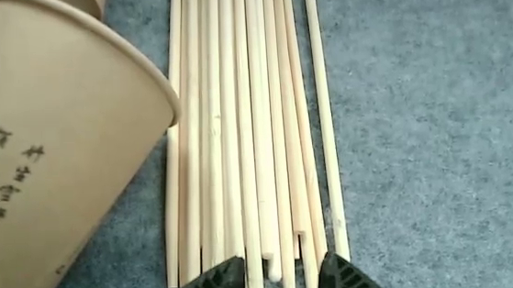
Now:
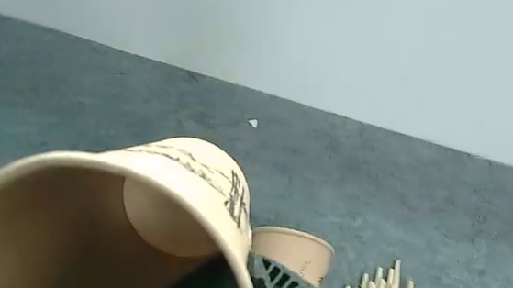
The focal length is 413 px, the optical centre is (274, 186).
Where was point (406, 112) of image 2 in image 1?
out of view
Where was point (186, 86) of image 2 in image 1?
out of view
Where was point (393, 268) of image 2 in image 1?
out of view
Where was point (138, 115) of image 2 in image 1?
out of view
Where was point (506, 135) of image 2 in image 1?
out of view
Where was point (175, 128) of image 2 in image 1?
out of view
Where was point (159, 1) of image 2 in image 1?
out of view
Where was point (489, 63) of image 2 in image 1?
out of view
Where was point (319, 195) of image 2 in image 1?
out of view
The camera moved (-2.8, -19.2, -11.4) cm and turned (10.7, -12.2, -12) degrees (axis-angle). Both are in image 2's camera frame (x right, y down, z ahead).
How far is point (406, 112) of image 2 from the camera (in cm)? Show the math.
Same point in image 1: out of view, so can't triangulate
Depth: about 49.1 cm
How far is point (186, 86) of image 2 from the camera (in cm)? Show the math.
Same point in image 1: out of view, so can't triangulate
Depth: about 51.1 cm
